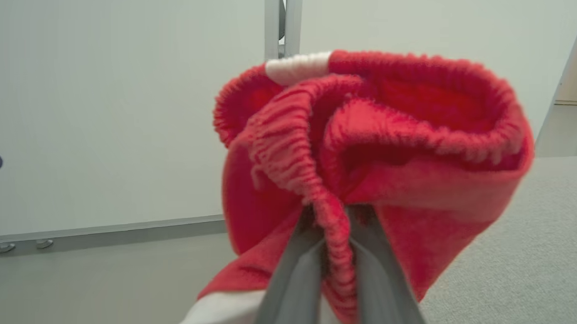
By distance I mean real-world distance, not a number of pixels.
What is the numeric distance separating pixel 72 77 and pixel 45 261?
0.47 m

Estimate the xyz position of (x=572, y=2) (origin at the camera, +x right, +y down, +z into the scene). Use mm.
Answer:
(864, -491, 804)

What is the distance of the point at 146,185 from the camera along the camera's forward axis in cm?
81.7

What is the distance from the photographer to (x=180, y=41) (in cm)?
69.2

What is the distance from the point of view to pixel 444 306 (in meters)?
0.28

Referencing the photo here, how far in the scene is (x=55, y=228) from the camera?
0.82 metres

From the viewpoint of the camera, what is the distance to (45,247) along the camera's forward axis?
0.86m

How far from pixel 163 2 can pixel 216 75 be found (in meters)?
0.17

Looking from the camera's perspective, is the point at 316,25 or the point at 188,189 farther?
the point at 188,189

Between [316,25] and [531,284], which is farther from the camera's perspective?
[316,25]

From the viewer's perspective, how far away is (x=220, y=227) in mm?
947

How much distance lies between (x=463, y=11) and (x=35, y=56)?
0.99 m

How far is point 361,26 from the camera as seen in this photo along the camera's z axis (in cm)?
73.7

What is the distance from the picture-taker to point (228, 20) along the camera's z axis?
2.266 ft

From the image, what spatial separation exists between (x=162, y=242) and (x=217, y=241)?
14.6cm

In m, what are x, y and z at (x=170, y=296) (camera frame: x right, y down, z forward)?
(-0.264, 0.303, 0.719)

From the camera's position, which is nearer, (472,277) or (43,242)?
(472,277)
